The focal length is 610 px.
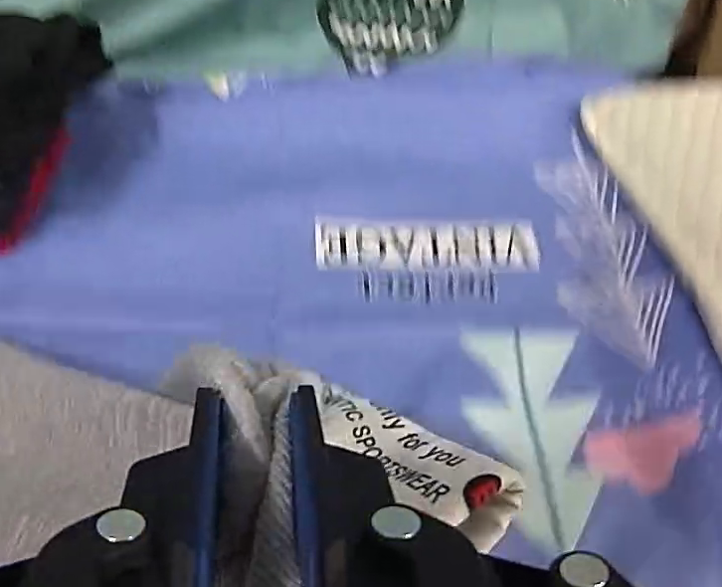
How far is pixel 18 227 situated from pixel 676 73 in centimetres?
76.5

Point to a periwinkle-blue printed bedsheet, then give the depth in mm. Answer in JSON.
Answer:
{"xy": [229, 161], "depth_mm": 482}

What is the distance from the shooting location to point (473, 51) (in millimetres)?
592

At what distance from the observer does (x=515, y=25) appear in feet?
1.913

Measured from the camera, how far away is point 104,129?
49.5cm

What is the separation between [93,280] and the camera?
40.6 cm

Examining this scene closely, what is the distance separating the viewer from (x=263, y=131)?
50.2 centimetres

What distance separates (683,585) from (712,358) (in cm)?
17.3

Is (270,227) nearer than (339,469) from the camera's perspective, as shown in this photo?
No

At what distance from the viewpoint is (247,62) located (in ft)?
1.846

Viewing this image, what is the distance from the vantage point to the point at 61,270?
1.338 ft

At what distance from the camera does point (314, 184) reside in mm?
480

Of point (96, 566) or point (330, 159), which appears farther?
point (330, 159)

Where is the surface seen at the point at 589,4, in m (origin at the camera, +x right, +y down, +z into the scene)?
(0.255, -0.299, 0.573)

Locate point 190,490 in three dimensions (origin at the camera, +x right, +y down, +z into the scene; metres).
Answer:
(-0.024, 0.030, 0.085)

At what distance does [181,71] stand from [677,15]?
555 mm

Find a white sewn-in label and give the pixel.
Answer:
(427, 465)

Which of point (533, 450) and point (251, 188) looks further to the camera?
point (251, 188)

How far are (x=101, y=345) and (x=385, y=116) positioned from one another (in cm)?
30.6
